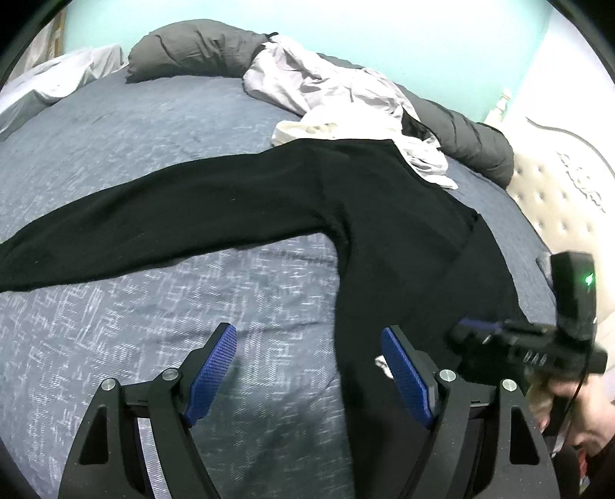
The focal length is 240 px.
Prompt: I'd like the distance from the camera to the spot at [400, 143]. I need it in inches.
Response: The spot at [400, 143] sits about 19.1 in away.

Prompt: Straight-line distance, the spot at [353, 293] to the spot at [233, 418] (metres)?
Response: About 0.145 m apart.

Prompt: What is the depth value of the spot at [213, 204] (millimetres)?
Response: The spot at [213, 204] sits about 216 mm away.

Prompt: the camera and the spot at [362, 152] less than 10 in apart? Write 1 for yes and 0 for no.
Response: 0

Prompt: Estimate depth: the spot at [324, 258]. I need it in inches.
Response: Approximately 9.4 in.

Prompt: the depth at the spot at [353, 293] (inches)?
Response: That's 8.4 in.

